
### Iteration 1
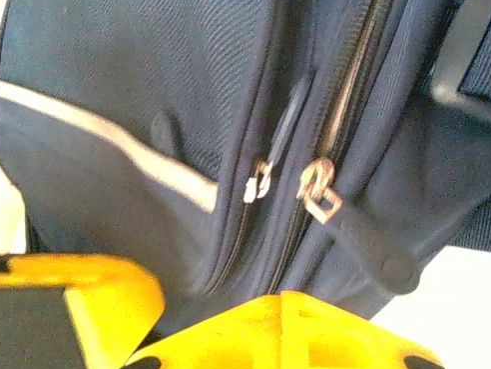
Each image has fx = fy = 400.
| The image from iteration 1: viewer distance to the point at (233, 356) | 7.3 centimetres. |

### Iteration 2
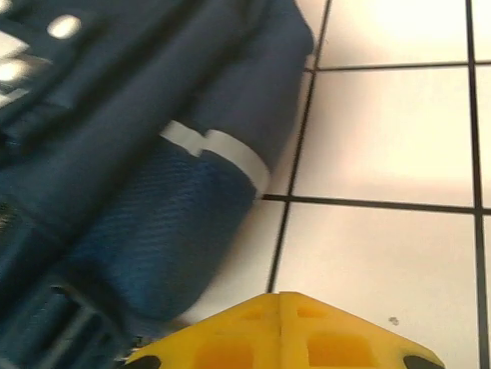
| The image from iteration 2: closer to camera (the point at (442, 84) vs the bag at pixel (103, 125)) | The bag at pixel (103, 125). |
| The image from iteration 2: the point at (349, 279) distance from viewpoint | 19.6 centimetres. |
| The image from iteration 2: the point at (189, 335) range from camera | 7.2 centimetres. |
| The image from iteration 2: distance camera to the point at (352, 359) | 7.1 centimetres. |
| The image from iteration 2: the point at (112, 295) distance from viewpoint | 15.4 centimetres. |
